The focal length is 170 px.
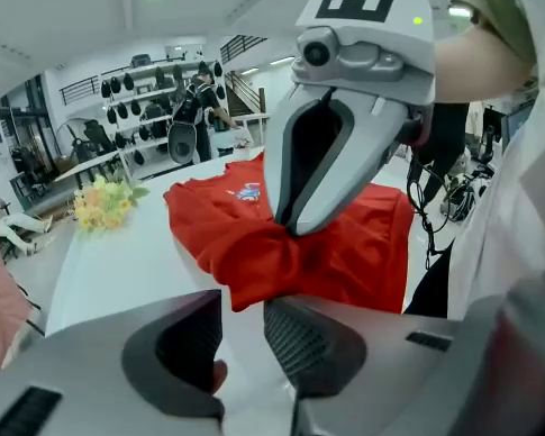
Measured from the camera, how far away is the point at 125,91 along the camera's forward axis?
5.043ft

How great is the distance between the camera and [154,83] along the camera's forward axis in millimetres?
1814

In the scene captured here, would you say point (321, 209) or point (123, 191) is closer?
point (321, 209)

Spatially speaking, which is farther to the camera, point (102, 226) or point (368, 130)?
point (102, 226)

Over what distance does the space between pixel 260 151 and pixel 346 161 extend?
605 mm

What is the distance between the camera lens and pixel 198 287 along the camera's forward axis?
0.641ft

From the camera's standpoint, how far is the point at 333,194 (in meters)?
0.112

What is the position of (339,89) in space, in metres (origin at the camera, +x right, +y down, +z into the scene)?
(0.057, -0.101, 0.112)

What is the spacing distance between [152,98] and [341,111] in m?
3.172

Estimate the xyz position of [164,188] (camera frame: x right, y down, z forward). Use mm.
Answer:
(-299, -81, 410)

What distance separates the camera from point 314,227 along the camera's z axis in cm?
11.5

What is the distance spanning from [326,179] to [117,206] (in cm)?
39.2

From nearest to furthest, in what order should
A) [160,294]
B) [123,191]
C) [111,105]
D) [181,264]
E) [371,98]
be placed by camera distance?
[371,98]
[160,294]
[181,264]
[123,191]
[111,105]

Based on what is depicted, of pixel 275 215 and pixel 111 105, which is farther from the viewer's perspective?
pixel 111 105

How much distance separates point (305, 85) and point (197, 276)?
9.79 inches

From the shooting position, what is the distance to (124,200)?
0.906 ft

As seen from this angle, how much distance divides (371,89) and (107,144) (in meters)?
3.970

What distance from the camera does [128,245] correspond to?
0.240 m

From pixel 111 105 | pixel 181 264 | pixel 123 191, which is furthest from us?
pixel 111 105

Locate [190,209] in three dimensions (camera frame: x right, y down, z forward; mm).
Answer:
(-128, -12, 246)

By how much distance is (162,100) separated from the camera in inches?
77.68

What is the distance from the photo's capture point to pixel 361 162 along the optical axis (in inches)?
4.29

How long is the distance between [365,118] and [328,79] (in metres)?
0.046
